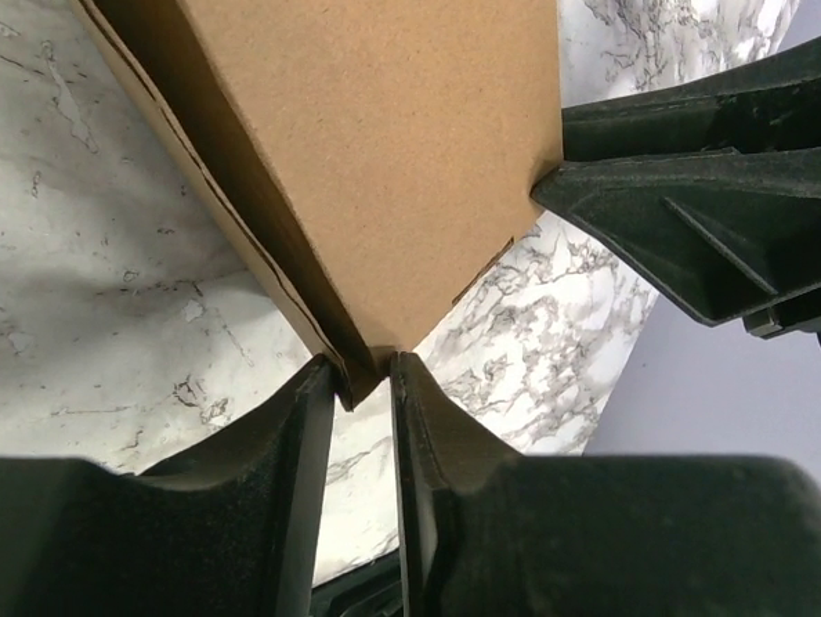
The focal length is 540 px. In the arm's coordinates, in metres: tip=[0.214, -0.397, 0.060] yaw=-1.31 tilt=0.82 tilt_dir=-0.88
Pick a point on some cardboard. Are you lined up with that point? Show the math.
Cardboard: at (358, 111)
Where the gripper would land, going straight down: (360, 359)
Error right in the image ≈ -0.003 m
Error up in the image ≈ 0.068 m
Image right, in the arm's axes = (cos(yaw), sin(yaw)) = (cos(-1.31), sin(-1.31)) = (0.258, -0.966)
Image up, in the arm's axes = (-sin(yaw), cos(yaw)) = (0.966, 0.258)
Move = error right × image right + error up × image up = -0.003 × (0.258, -0.966) + 0.068 × (0.966, 0.258) = (0.065, 0.020) m
Target = tip + move = (0.214, -0.397) + (0.065, 0.020) = (0.279, -0.377) m
Length of the move = √(0.065² + 0.020²) = 0.068 m
Lined up (within 0.02 m)? 0.068 ≥ 0.02, so no
